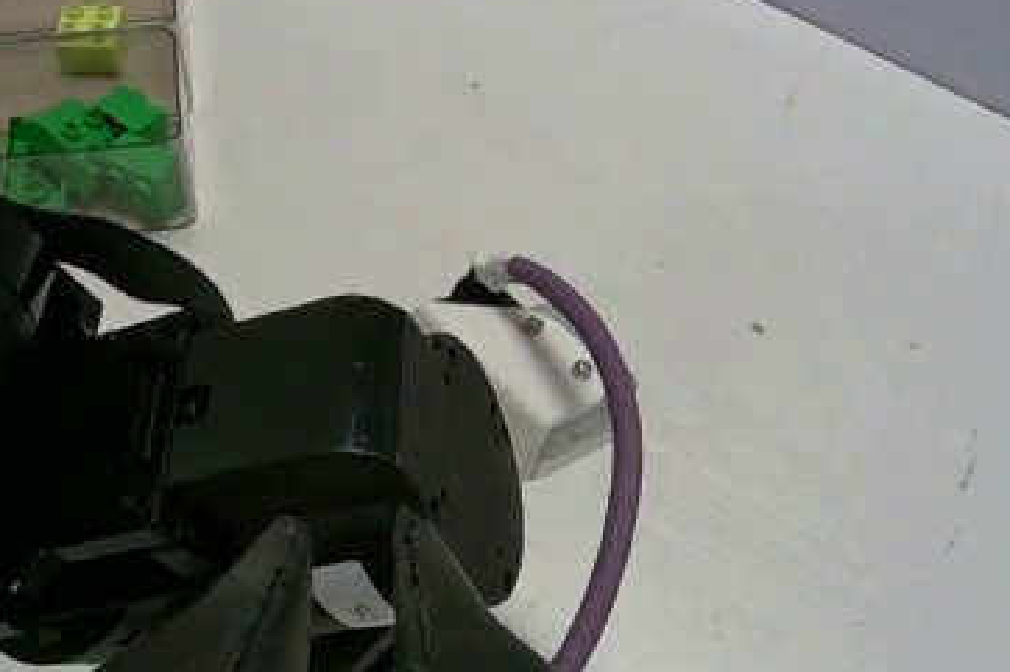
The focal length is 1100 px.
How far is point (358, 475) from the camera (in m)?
0.196
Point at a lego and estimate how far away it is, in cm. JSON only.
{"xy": [90, 51], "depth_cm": 59.0}
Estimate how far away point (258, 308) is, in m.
0.520
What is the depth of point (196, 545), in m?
0.211
